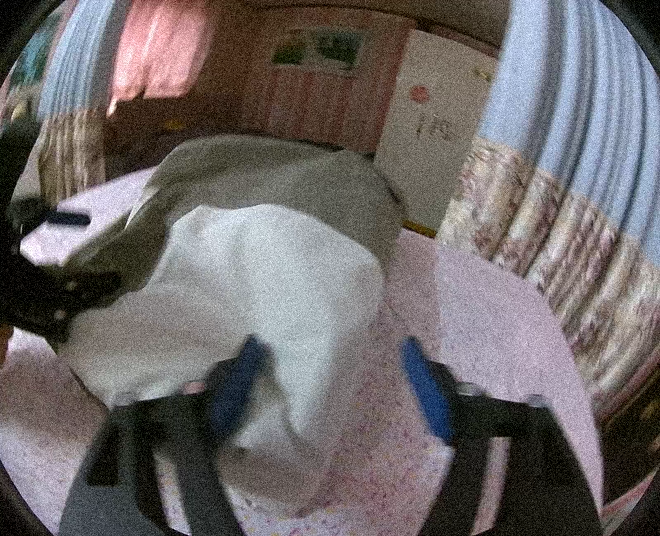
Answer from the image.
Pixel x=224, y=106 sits 9 ft from the camera.
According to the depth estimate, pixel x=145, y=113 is 5 ft from the camera.
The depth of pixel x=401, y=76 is 6 ft.
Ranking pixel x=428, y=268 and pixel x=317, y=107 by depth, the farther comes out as pixel x=317, y=107.
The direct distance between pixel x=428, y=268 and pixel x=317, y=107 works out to 10 ft.
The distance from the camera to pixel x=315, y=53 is 8 ft.
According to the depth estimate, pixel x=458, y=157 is 7 ft from the camera.
